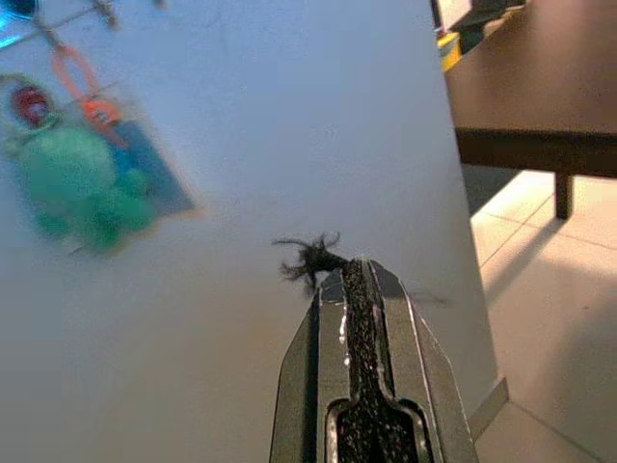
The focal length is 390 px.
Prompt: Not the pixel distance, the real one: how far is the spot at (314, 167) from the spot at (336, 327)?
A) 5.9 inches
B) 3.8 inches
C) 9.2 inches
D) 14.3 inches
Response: D

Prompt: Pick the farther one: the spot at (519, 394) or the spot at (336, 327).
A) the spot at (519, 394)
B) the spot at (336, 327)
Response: A

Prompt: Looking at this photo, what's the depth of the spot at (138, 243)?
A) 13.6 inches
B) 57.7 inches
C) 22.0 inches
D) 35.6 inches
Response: A

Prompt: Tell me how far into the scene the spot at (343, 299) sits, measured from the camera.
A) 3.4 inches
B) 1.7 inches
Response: A

